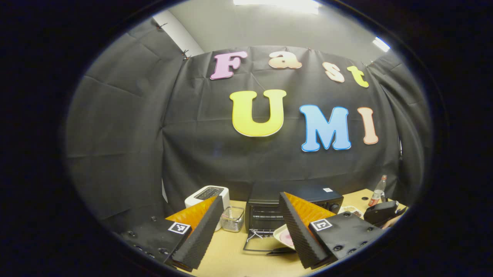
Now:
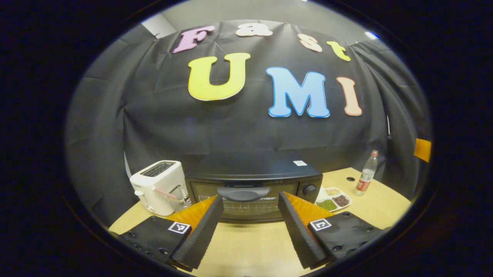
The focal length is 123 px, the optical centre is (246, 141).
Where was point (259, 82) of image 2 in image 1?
[293, 120]
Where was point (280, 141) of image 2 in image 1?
[310, 171]
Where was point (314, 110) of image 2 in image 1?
[338, 144]
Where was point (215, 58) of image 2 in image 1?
[255, 93]
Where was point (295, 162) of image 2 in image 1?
[324, 189]
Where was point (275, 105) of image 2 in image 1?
[307, 142]
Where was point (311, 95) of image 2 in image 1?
[336, 130]
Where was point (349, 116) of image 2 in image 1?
[367, 145]
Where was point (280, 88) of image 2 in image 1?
[311, 126]
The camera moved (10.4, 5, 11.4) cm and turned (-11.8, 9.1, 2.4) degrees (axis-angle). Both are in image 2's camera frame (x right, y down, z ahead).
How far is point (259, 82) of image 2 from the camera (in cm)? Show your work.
In image 1: (293, 120)
Lens distortion: too large to triangulate
Depth by eye ≈ 57.4 cm
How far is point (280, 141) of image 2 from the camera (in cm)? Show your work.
In image 1: (310, 171)
Lens distortion: too large to triangulate
Depth by eye ≈ 61.4 cm
